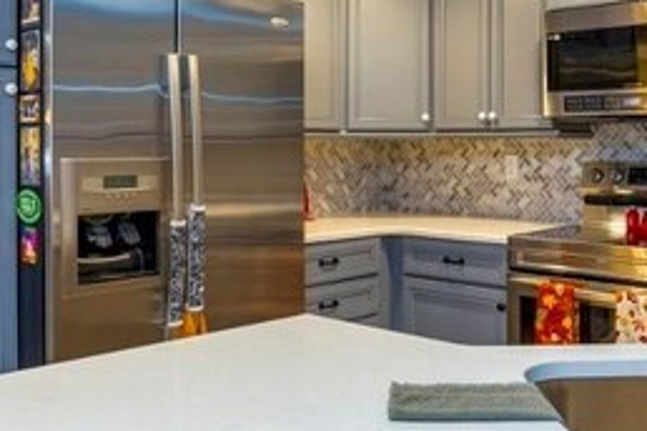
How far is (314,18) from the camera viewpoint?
4.10m

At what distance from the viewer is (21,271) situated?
2.79 meters

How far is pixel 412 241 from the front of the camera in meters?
3.96

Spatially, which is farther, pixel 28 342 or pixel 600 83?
pixel 600 83

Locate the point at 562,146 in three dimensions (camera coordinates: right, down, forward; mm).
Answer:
(1138, -329, 4142)

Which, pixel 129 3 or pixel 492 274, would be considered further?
pixel 492 274

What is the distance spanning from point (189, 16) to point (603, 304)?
1803 mm

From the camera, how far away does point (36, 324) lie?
2.73 m

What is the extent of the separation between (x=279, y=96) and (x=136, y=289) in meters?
0.87

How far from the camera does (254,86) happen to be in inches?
122

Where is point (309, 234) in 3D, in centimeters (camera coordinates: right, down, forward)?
(-5, 7, 383)

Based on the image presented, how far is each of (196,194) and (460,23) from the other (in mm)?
1800

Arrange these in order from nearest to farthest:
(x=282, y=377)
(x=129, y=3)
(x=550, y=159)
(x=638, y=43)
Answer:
(x=282, y=377) → (x=129, y=3) → (x=638, y=43) → (x=550, y=159)

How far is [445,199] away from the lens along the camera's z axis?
465 cm

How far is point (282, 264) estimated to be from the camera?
324 cm

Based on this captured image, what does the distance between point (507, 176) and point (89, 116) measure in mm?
2355

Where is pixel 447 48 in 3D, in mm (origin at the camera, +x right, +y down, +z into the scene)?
(596, -799, 4171)

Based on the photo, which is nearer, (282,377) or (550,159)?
(282,377)

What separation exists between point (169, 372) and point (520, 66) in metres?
2.82

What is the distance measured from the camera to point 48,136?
8.62ft

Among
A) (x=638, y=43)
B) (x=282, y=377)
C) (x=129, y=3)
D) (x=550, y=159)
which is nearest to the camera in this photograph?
(x=282, y=377)

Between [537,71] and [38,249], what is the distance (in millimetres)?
2245

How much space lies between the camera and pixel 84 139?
8.78 feet
